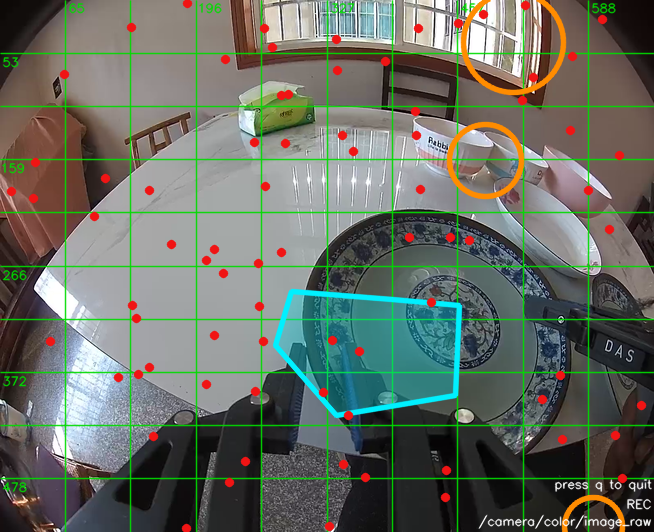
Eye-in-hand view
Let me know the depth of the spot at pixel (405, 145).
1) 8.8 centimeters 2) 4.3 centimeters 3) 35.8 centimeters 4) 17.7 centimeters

3

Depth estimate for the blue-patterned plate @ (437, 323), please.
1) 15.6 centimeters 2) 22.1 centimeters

1

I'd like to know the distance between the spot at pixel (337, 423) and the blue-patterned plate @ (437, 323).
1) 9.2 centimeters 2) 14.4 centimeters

1

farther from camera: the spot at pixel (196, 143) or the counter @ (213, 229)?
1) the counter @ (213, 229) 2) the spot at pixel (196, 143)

2

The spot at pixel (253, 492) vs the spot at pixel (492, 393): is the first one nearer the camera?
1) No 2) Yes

2

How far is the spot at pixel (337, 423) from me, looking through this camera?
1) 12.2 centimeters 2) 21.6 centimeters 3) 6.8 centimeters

1

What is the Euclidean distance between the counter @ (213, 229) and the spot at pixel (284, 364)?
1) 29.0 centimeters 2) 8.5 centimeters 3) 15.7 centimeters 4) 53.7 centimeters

3

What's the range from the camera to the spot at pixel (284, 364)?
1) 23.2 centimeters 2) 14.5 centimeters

2

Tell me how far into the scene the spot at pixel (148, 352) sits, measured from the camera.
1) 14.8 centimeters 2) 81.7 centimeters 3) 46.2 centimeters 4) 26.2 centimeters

1

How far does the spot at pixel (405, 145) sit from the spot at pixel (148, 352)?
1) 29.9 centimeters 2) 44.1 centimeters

2

